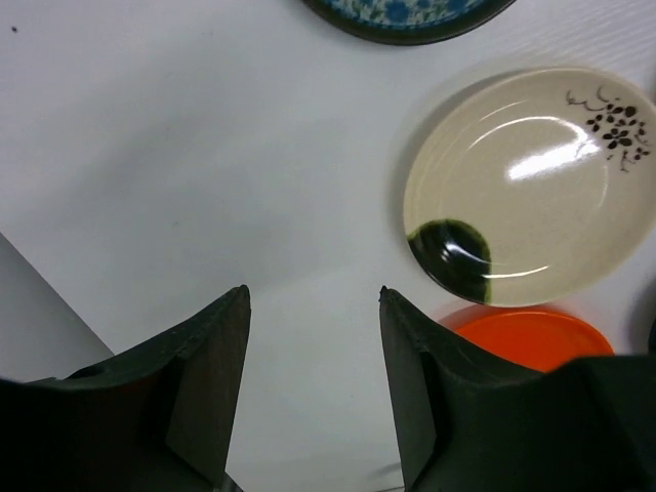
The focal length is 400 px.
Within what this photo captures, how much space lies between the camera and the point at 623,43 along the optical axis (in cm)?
20.8

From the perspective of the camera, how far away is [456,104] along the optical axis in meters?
0.23

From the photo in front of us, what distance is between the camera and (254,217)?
0.27 m

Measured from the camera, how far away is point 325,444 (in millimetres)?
385

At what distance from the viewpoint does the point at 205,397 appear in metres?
0.10

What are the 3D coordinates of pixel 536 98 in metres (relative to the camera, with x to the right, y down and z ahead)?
(0.113, -0.082, 0.220)

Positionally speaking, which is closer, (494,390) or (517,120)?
(494,390)

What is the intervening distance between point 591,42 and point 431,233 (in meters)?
0.13

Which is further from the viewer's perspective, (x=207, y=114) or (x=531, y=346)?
(x=531, y=346)

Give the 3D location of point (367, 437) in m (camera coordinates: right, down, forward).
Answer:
(0.034, 0.180, 0.376)

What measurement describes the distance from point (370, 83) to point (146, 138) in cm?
14.2

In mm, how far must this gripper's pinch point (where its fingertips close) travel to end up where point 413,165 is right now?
123

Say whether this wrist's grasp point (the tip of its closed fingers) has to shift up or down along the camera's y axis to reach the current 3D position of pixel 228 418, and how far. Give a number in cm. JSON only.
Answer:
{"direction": "down", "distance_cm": 3.3}

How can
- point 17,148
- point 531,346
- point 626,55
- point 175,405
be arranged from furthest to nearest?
1. point 531,346
2. point 17,148
3. point 626,55
4. point 175,405

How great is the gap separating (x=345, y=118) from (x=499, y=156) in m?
0.09

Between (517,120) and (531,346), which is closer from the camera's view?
(517,120)

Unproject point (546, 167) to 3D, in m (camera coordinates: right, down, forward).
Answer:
(0.129, -0.048, 0.240)

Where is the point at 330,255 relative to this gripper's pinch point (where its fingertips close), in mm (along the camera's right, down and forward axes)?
(6, -12, 133)

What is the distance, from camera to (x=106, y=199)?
0.27 meters

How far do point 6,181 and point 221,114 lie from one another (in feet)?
0.53

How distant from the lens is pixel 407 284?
0.952ft

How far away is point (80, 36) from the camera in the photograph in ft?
0.73

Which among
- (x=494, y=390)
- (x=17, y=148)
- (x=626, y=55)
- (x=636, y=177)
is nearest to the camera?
(x=494, y=390)

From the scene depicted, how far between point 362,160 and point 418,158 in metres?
0.04

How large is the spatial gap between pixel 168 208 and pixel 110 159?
4.7cm

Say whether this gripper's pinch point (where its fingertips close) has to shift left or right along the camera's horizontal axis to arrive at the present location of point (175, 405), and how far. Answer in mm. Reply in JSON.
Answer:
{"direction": "left", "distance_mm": 24}

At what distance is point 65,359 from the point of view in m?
0.37
